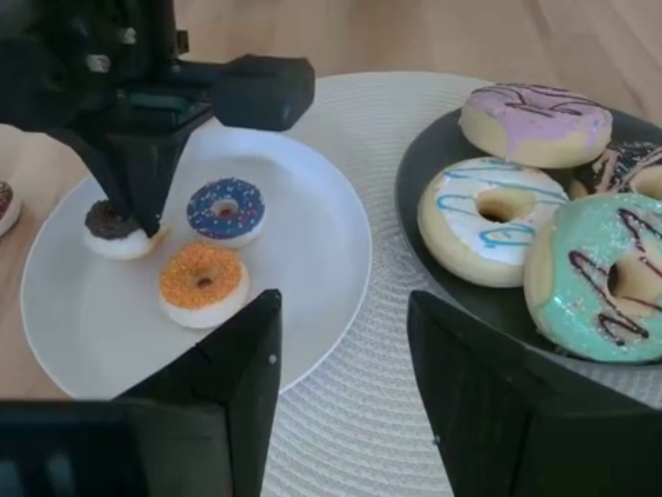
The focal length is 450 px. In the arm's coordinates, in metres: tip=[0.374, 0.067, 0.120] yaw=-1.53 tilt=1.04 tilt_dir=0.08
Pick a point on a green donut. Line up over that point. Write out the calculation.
Green donut: at (624, 322)
Where the gripper would land: (339, 452)
Gap right in the picture ≈ 0.127 m
Gap up in the picture ≈ 0.044 m
Picture right, in the arm's axes = (cos(yaw), sin(yaw)) = (cos(-1.53), sin(-1.53)) = (0.041, -0.999)
Picture up, in the arm's axes = (-sin(yaw), cos(yaw)) = (0.999, 0.041)
Move = gap right · picture right + gap up · picture up = 0.127 · (0.041, -0.999) + 0.044 · (0.999, 0.041) = (0.049, -0.125) m
New position = tip + move = (0.374, 0.067) + (0.049, -0.125) = (0.423, -0.058) m
Length of the move = √(0.049² + (-0.125)²) = 0.134 m
Already lined up (within 0.02 m)? 0.134 ≥ 0.02, so no
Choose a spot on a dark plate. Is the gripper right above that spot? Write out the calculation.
Dark plate: at (440, 147)
Where the gripper would land: (339, 452)
Gap right in the picture ≈ 0.072 m
Gap up in the picture ≈ 0.174 m
Picture right, in the arm's axes = (cos(yaw), sin(yaw)) = (cos(-1.53), sin(-1.53)) = (0.041, -0.999)
Picture up, in the arm's axes = (-sin(yaw), cos(yaw)) = (0.999, 0.041)
Move = gap right · picture right + gap up · picture up = 0.072 · (0.041, -0.999) + 0.174 · (0.999, 0.041) = (0.177, -0.065) m
New position = tip + move = (0.374, 0.067) + (0.177, -0.065) = (0.551, 0.002) m
Length of the move = √(0.177² + (-0.065)²) = 0.189 m
Lined up (within 0.02 m)? 0.189 ≥ 0.02, so no
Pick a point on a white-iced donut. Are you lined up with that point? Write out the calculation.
White-iced donut: at (491, 199)
Where the gripper would land: (339, 452)
Gap right in the picture ≈ 0.091 m
Gap up in the picture ≈ 0.125 m
Picture right, in the arm's axes = (cos(yaw), sin(yaw)) = (cos(-1.53), sin(-1.53)) = (0.041, -0.999)
Picture up, in the arm's axes = (-sin(yaw), cos(yaw)) = (0.999, 0.041)
Move = gap right · picture right + gap up · picture up = 0.091 · (0.041, -0.999) + 0.125 · (0.999, 0.041) = (0.129, -0.086) m
New position = tip + move = (0.374, 0.067) + (0.129, -0.086) = (0.503, -0.019) m
Length of the move = √(0.129² + (-0.086)²) = 0.155 m
Lined up (within 0.02 m)? 0.155 ≥ 0.02, so no
